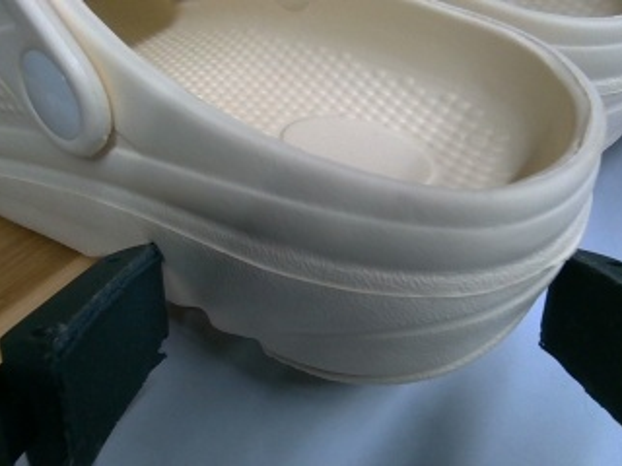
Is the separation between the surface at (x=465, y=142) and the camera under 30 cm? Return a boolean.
true
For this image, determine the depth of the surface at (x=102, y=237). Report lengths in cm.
About 9.9 cm from the camera.
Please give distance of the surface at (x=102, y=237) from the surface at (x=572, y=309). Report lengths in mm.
roughly 102 mm
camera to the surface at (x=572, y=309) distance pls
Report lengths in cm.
Looks like 8.1 cm.
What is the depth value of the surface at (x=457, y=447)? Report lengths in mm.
The depth is 111 mm.
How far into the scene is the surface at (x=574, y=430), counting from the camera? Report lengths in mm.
It's about 114 mm away.
